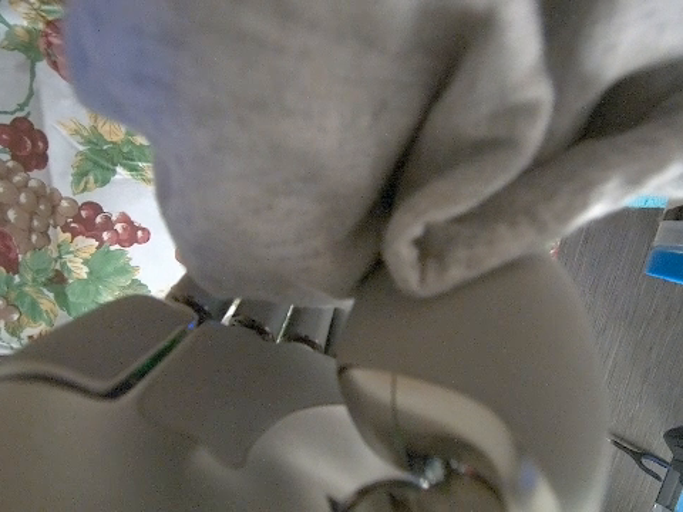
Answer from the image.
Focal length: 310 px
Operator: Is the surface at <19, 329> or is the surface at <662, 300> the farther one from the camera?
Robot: surface at <662, 300>
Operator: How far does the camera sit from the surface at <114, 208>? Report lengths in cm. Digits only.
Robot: 33.3
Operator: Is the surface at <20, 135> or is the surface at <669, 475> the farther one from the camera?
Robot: surface at <669, 475>
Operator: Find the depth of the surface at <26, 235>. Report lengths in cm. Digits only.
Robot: 30.7
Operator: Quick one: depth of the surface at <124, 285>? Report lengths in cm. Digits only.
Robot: 35.2
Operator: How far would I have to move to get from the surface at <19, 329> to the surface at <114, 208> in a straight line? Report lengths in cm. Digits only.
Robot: 14.3
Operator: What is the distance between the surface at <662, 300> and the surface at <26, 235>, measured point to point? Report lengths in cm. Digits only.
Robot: 214.7
